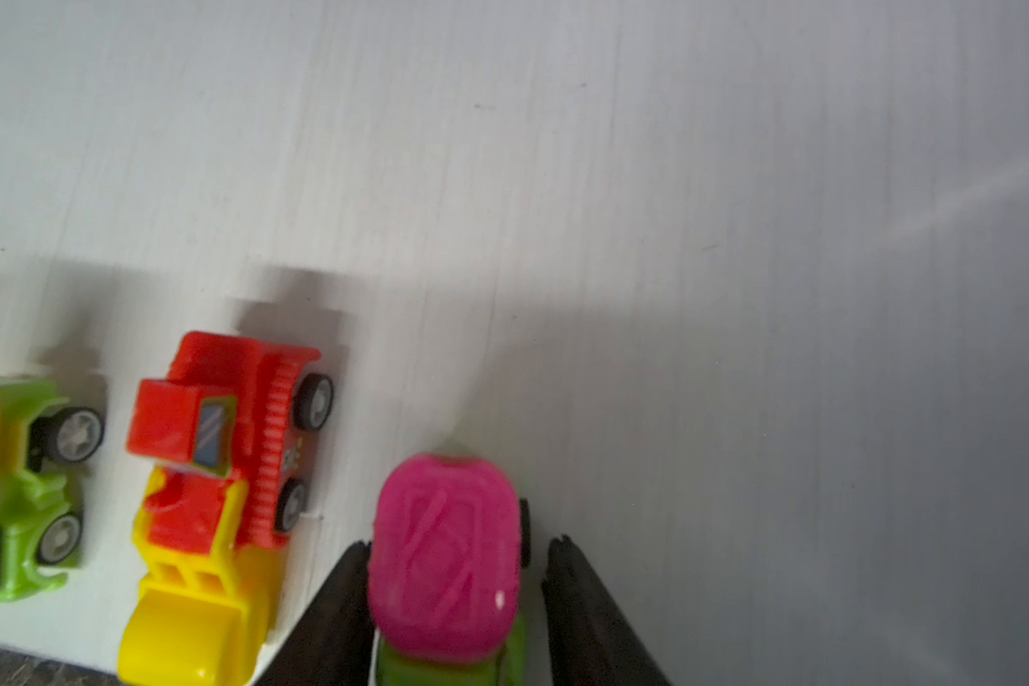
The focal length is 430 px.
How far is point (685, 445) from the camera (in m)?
0.100
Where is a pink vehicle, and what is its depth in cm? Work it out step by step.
Location: (450, 540)
Endpoints: (368, 568), (520, 572)
Size in the image = √((520 - 368)² + (572 - 568)²) = 152 px
Actual size ≈ 2.5 cm
Distance = focal length · actual size / size in the image = 430 · 2.5 / 152 = 7.1 cm
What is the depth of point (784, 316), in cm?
10.2
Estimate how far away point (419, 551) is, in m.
0.069
